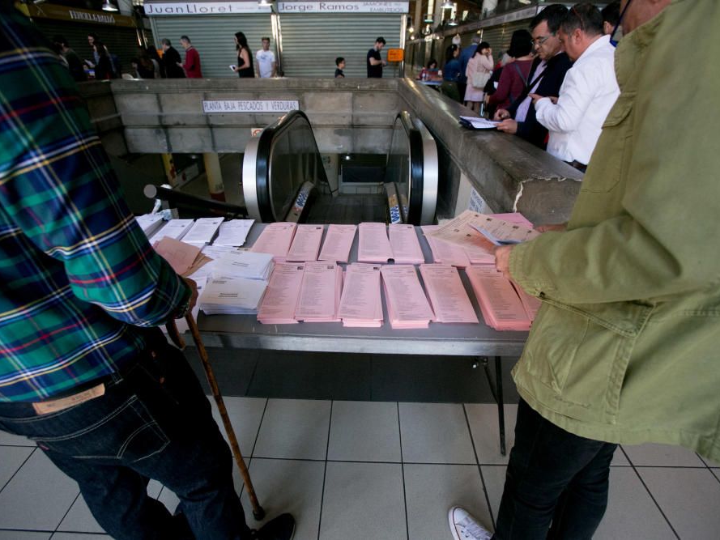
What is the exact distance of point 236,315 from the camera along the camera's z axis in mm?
1427

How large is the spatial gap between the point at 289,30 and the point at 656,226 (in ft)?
40.3

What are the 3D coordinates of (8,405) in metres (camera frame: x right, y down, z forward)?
(-0.83, 0.32, 0.92)

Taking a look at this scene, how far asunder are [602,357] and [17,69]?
3.98 feet

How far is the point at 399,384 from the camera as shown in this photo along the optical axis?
2.59 m

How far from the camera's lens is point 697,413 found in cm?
79

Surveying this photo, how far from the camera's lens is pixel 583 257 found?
0.75 meters

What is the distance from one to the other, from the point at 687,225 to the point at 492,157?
5.73ft

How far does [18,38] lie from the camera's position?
63 centimetres

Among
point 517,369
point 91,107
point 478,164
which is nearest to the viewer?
point 517,369

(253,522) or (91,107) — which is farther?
(91,107)

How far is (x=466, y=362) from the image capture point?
2.79 m

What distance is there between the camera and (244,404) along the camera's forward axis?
2.43 m

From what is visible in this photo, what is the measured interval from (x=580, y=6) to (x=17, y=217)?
2960mm

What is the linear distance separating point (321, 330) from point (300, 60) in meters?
11.6

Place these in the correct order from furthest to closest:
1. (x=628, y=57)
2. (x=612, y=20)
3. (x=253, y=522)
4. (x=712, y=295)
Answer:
(x=612, y=20) > (x=253, y=522) > (x=628, y=57) > (x=712, y=295)

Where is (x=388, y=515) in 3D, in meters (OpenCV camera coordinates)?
(0.14, 1.17, 1.83)

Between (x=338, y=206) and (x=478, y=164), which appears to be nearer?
(x=478, y=164)

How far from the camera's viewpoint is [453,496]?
6.27 feet

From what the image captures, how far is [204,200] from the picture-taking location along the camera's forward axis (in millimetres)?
3589

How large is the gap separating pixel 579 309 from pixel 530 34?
12.2 ft

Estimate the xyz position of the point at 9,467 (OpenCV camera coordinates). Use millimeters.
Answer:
(-1871, 1055, 2066)

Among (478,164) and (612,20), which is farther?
(612,20)
